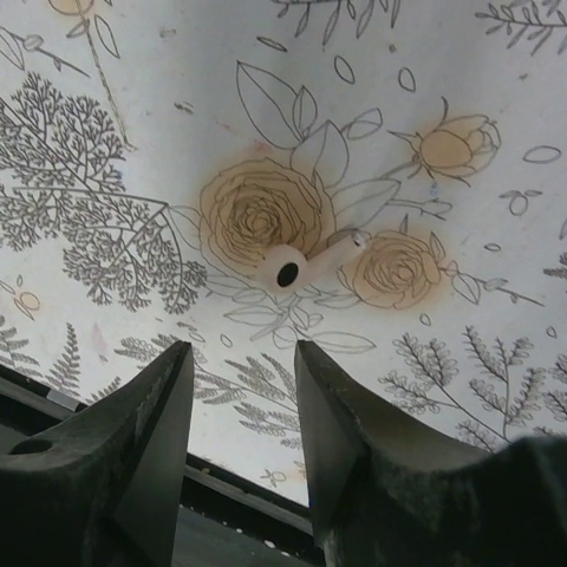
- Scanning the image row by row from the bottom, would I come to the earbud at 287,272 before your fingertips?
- no
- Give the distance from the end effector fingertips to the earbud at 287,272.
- 3 cm
